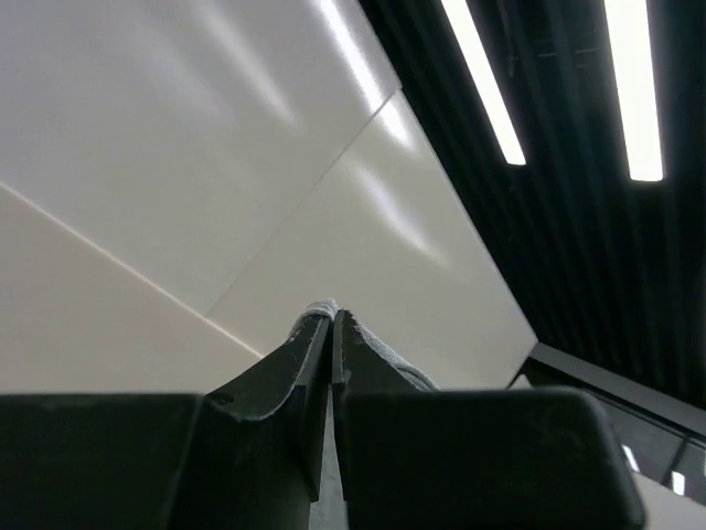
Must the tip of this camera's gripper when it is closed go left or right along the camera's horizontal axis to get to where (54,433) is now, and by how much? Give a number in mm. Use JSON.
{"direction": "left", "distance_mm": 17}

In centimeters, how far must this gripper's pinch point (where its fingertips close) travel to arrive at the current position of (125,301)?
65.5

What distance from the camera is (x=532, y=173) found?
2.32 meters

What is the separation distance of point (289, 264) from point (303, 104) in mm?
321

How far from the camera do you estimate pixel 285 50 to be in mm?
790

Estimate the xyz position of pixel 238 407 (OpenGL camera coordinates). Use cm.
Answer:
(-1.7, -2.2, -6.8)

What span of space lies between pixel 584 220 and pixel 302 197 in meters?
2.00

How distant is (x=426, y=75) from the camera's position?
87.04 inches

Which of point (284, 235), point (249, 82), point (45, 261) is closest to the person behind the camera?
point (45, 261)

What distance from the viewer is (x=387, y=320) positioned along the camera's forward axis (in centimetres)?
108.6

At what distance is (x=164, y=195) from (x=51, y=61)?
0.24 m

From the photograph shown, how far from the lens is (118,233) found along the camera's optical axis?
698mm

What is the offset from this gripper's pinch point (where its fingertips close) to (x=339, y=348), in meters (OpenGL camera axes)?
(0.003, -0.002, 0.045)

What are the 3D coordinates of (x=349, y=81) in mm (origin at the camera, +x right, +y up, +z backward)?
(9, 394, -888)

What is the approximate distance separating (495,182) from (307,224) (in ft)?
6.14

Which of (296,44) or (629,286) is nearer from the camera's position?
(296,44)

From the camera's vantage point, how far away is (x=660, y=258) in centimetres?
220.2

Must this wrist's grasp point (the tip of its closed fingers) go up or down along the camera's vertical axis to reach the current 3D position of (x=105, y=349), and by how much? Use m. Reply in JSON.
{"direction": "down", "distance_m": 0.111}

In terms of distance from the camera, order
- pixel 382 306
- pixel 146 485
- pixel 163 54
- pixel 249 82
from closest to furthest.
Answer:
1. pixel 146 485
2. pixel 163 54
3. pixel 249 82
4. pixel 382 306

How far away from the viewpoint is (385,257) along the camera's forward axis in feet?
3.41

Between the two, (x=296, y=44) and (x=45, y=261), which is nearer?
(x=45, y=261)

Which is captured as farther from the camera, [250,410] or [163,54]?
[163,54]

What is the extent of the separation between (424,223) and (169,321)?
647mm

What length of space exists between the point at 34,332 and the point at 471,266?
104.5 cm

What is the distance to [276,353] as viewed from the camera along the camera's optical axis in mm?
100

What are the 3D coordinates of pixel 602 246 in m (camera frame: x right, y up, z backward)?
(1.454, 0.137, -2.403)

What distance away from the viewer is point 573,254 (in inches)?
101.71
